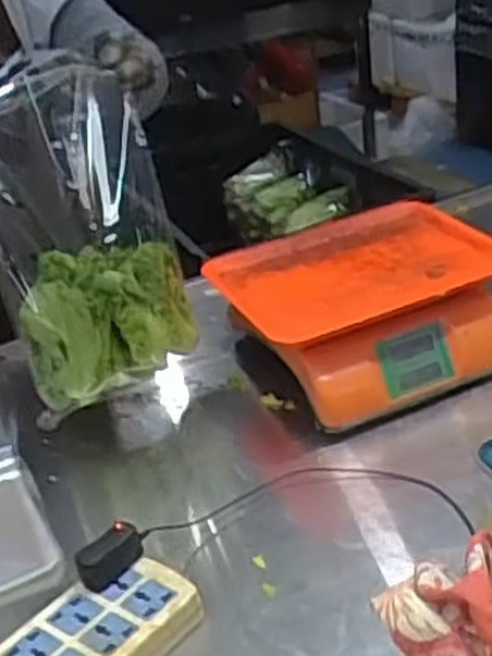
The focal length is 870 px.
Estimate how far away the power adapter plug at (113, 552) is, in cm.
72.0
